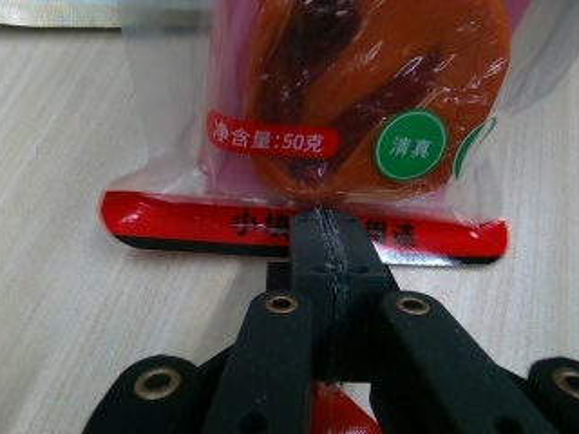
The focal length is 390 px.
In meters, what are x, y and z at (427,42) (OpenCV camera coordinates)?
(0.025, -0.032, 0.072)

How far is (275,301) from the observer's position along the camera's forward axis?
64 millimetres

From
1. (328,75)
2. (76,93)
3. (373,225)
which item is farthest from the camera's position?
(76,93)

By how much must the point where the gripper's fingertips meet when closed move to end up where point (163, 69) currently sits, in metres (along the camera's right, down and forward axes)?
(-0.047, -0.051, 0.003)

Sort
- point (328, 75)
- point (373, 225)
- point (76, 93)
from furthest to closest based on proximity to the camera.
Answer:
1. point (76, 93)
2. point (373, 225)
3. point (328, 75)

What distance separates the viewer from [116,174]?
11.8cm

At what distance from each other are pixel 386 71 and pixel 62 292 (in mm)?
95

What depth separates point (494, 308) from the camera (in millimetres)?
114

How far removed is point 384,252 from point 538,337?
5.4 cm

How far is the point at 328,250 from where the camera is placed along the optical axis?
7.9cm

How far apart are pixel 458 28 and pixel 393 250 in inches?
2.07

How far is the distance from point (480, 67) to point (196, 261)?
0.08 metres

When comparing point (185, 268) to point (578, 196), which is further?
point (578, 196)

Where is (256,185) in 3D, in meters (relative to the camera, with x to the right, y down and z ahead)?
(-0.008, -0.008, 0.094)

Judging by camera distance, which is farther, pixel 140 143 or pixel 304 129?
pixel 140 143

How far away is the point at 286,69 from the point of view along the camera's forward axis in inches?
2.94

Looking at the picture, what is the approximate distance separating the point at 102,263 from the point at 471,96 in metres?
0.10

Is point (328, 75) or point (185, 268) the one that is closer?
point (328, 75)

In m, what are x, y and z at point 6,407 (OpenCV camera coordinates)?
(-0.066, 0.044, 0.090)

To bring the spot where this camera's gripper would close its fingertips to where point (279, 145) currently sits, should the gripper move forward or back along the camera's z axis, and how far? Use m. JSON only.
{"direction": "back", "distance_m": 0.022}

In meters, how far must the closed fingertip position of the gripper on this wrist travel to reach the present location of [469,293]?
0.05

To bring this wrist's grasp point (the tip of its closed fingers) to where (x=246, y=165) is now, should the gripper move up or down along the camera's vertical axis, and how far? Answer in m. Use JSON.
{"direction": "up", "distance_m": 0.019}

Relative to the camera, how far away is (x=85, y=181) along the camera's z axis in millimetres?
116

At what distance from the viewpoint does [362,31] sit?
2.79 inches

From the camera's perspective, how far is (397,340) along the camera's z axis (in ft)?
0.19

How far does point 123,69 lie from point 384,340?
4.90 inches

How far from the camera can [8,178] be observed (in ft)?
0.37
